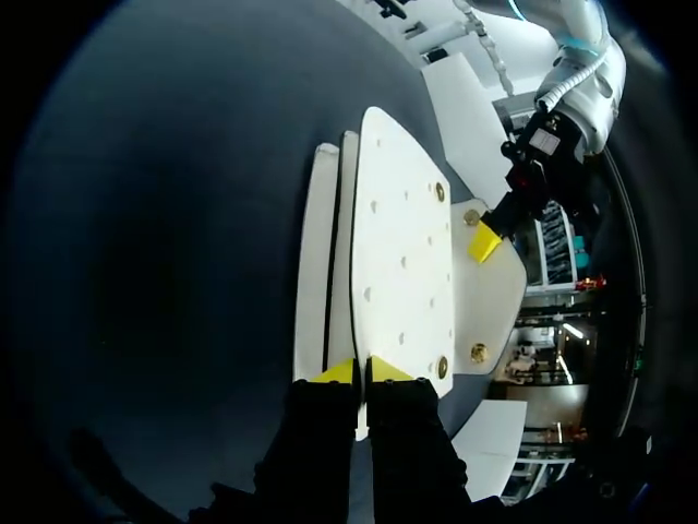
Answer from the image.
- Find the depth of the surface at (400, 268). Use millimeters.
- 142 millimeters
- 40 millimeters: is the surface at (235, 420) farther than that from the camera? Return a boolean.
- true
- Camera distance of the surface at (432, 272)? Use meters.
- 0.176 meters
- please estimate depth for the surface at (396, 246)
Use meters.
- 0.140 meters
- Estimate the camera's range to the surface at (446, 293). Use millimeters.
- 194 millimeters
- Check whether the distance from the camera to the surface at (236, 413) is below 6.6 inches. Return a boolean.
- true
